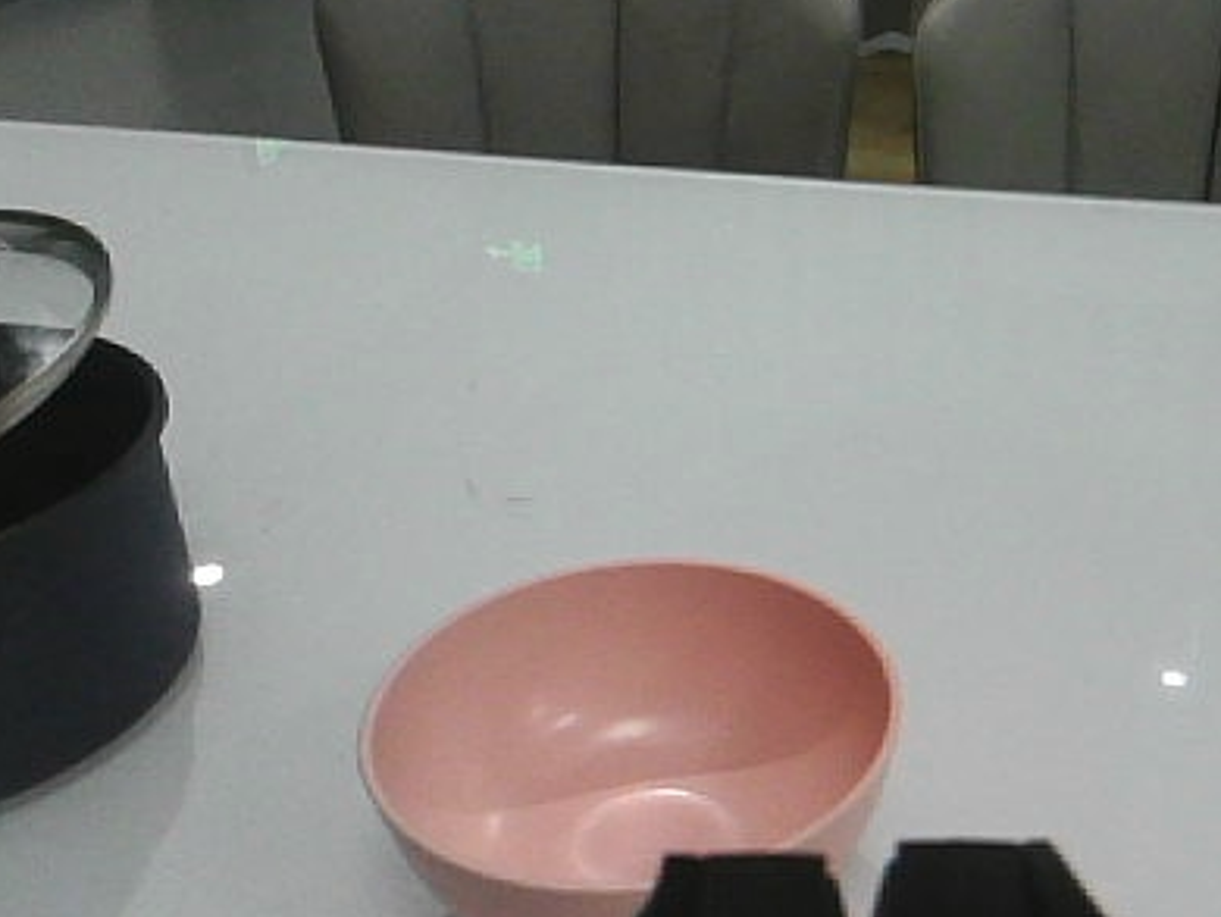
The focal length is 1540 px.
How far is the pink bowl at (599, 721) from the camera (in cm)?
39.7
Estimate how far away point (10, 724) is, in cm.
42.8
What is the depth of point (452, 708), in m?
0.412
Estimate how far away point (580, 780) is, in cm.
43.3
